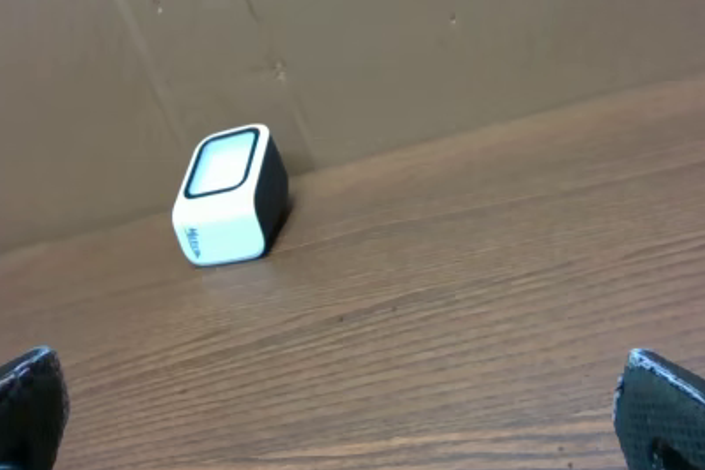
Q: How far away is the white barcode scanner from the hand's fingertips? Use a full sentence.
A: The Euclidean distance from the gripper fingertips to the white barcode scanner is 43.1 cm.
